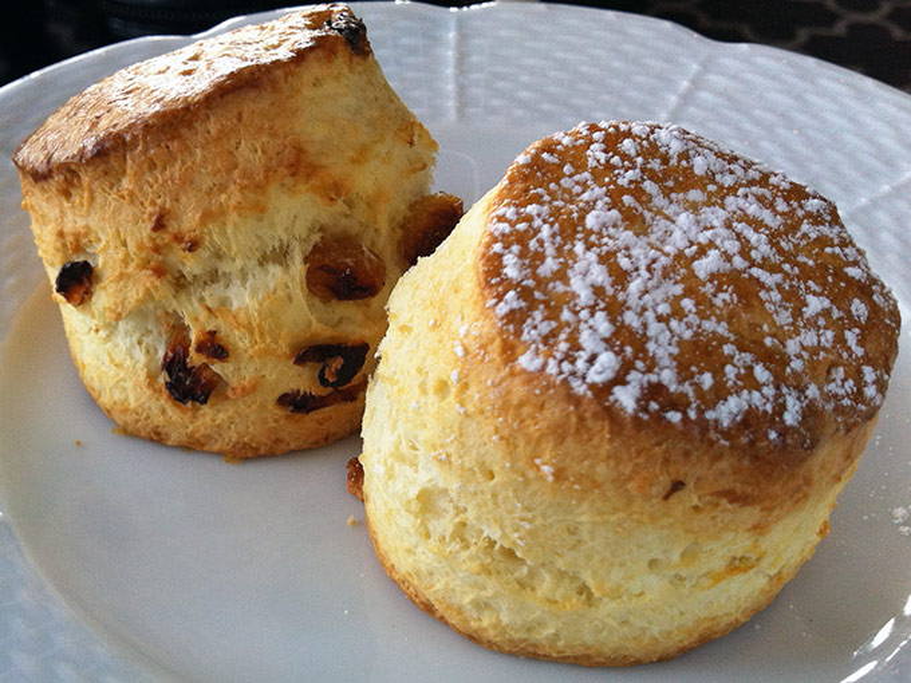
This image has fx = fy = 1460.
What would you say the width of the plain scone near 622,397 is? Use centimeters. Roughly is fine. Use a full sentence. The estimated width of the plain scone near 622,397 is 6 centimeters.
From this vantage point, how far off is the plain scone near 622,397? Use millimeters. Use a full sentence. The range from the camera to the plain scone near 622,397 is 173 millimeters.
